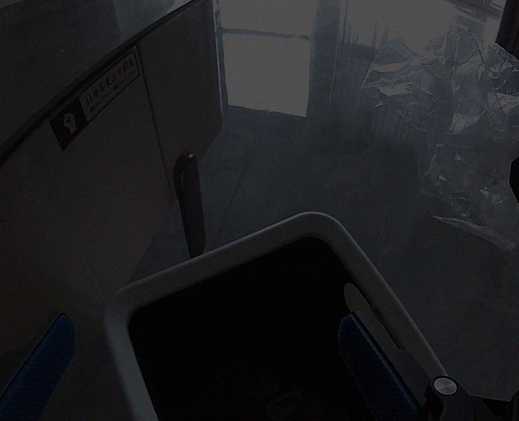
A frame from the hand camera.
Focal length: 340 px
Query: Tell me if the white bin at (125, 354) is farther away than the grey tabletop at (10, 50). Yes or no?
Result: No
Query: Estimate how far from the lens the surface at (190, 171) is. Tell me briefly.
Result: Roughly 44.1 centimetres from the viewpoint.
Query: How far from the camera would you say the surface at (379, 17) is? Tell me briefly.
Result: Maybe 160.3 centimetres.
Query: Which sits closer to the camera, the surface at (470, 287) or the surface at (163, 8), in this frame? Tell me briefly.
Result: The nearer one is the surface at (163, 8).
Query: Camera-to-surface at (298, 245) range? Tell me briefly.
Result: That's 27.5 centimetres.
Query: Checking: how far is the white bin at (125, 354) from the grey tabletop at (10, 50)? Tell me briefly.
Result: Estimated: 33.6 centimetres.
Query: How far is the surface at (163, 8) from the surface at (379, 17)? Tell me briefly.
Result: Approximately 174.9 centimetres.
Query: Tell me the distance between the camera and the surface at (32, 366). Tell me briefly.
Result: It's 6.7 centimetres away.
